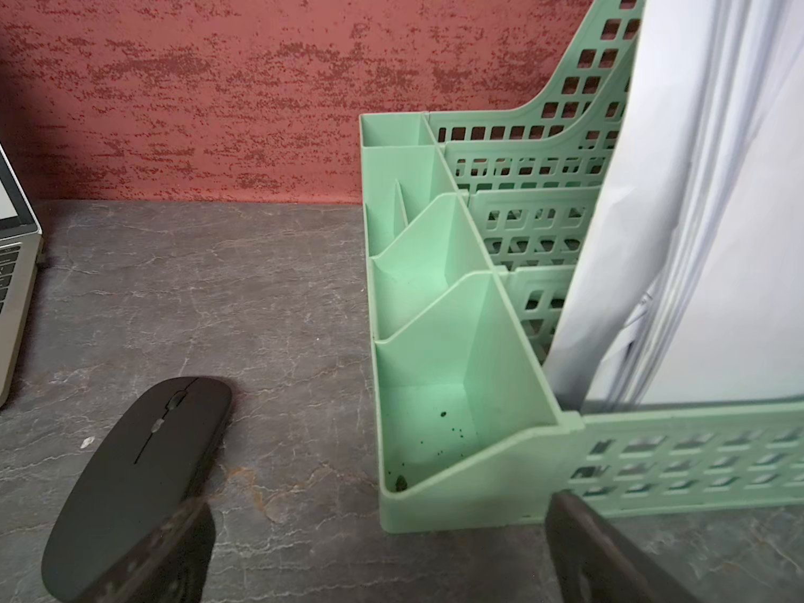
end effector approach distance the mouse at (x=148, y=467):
2.9in
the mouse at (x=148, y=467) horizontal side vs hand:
left
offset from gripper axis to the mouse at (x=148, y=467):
4.8in to the left / 2.6in down
